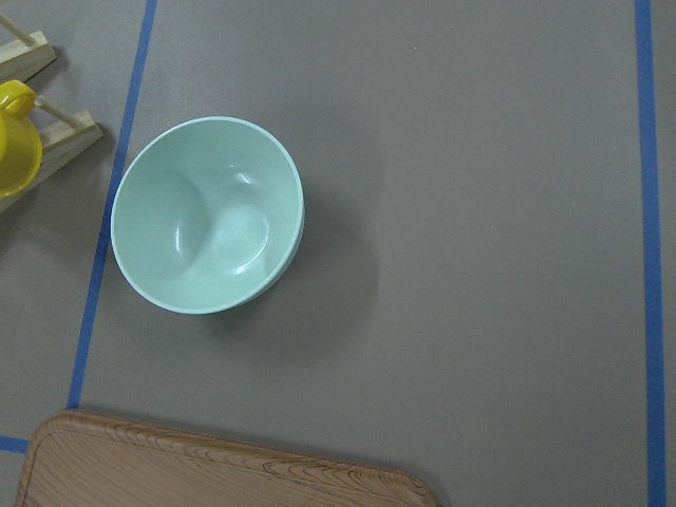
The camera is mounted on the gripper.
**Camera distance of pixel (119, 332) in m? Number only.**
0.376

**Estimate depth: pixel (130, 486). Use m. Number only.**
0.337

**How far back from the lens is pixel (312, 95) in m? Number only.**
0.391

